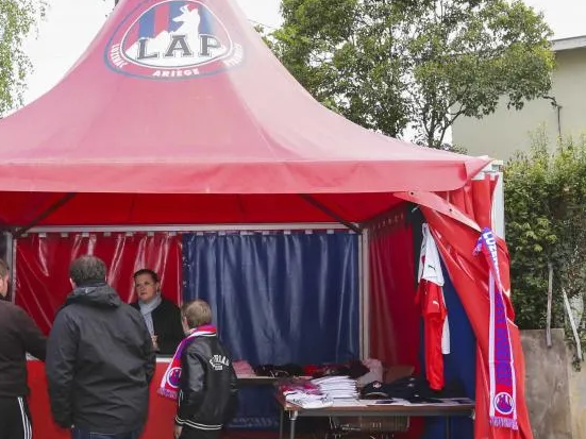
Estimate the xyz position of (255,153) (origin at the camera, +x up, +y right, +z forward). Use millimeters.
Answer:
(353, -203, 4005)

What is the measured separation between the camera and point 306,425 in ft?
19.6

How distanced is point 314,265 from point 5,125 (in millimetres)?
3469

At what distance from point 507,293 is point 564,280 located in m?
3.47

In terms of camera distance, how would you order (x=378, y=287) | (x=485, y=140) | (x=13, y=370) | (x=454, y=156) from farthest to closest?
(x=485, y=140), (x=378, y=287), (x=454, y=156), (x=13, y=370)

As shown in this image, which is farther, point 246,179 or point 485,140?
point 485,140

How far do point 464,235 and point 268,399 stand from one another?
379 centimetres

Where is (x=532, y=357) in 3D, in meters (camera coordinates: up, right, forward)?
(-1.26, 2.14, 6.98)

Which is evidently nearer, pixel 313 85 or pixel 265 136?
pixel 265 136

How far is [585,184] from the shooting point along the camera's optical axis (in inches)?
275

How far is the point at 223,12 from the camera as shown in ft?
18.0

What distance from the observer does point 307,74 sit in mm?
13314

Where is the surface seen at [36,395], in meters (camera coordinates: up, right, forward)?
(-0.99, -1.44, 4.02)

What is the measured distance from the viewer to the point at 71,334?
3112 millimetres

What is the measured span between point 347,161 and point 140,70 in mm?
1795

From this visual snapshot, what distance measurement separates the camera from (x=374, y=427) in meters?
4.44

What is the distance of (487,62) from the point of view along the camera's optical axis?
13.1m

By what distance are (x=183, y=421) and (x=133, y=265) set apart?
11.6 feet

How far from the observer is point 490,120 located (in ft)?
52.0

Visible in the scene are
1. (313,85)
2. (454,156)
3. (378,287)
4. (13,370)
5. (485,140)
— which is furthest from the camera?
(485,140)

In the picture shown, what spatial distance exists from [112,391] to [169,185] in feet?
3.77

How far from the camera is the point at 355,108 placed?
43.6 ft

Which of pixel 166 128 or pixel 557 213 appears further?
pixel 557 213
